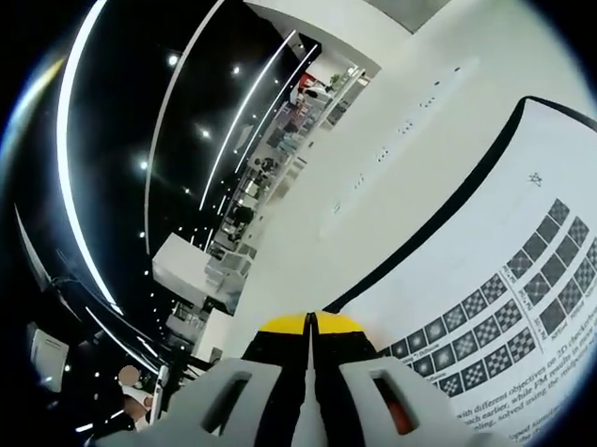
- Hey, which is nearer the camera, the spot at pixel (342,259) or the spot at pixel (180,237)?
= spot at pixel (342,259)
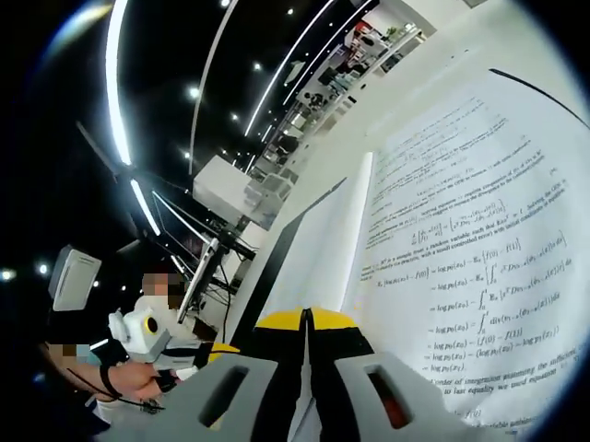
- Hey, which is nearer the camera, the spot at pixel (163,168) or the spot at pixel (386,272)?
= spot at pixel (386,272)
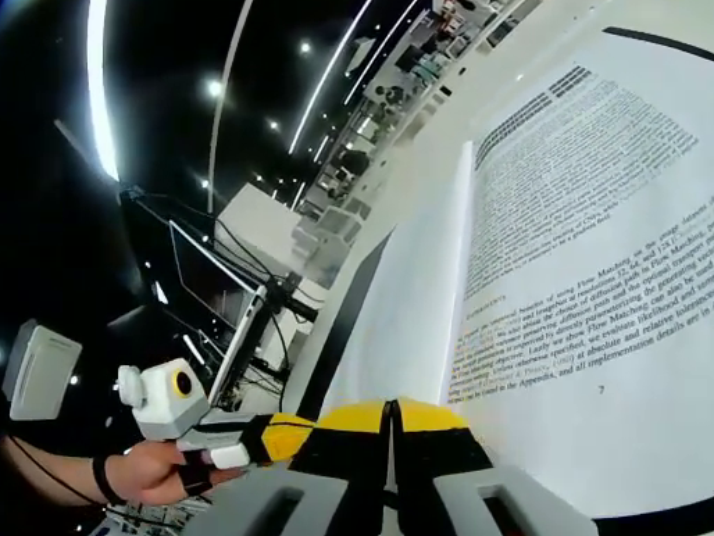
- Hey, which is nearer the camera, the spot at pixel (284,192) or the spot at pixel (472,153)?
= spot at pixel (472,153)
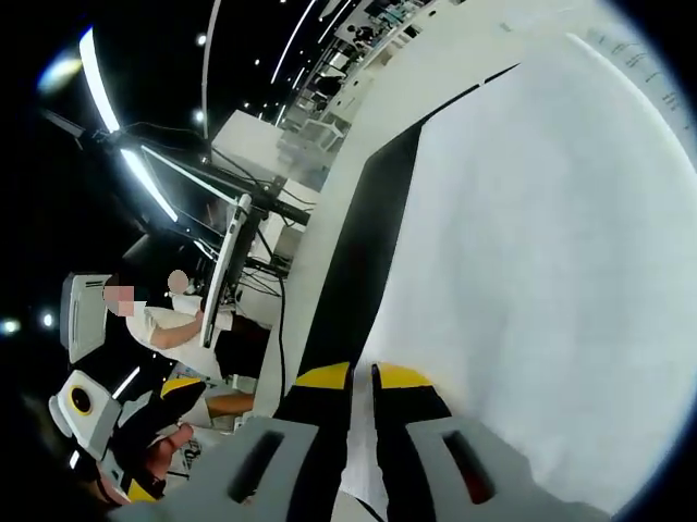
- Hey, which is nearer the camera, the spot at pixel (380,326) or the spot at pixel (459,210)?
= spot at pixel (459,210)
